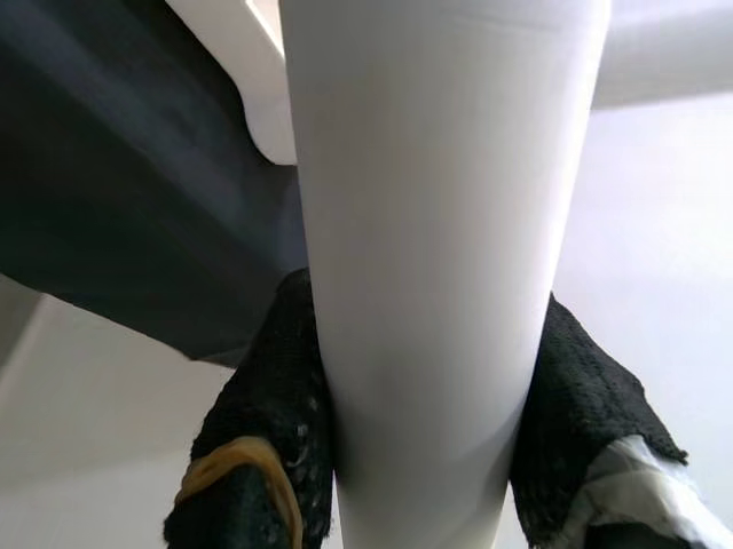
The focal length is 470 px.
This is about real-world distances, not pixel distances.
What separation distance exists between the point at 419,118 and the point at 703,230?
485 millimetres

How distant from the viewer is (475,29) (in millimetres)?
50

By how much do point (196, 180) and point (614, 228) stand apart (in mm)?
413

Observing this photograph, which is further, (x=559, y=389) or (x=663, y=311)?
(x=663, y=311)

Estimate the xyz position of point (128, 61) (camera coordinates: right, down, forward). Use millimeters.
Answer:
(-92, -79, 178)

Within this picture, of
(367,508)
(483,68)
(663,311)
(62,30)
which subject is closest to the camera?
(483,68)

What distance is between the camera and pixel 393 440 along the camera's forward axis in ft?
0.204

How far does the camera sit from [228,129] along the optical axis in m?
0.229

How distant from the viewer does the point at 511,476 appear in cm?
7.1

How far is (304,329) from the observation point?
0.069 m

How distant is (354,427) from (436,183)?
0.035 metres

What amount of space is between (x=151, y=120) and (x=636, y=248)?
1.430 ft

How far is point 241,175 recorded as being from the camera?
0.237m

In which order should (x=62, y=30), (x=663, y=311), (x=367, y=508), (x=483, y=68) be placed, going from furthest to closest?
(x=663, y=311)
(x=62, y=30)
(x=367, y=508)
(x=483, y=68)

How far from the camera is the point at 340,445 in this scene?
0.228 feet

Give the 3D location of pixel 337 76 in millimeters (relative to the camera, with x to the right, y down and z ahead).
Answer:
(-4, -24, 57)

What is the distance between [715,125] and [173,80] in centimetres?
52.8

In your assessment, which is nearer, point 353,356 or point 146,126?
point 353,356

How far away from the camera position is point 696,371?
14.98 inches

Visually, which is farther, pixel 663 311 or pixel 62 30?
pixel 663 311

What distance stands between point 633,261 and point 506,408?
44.9 centimetres

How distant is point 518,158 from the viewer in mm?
55

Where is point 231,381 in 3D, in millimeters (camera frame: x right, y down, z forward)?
(-19, 16, 63)
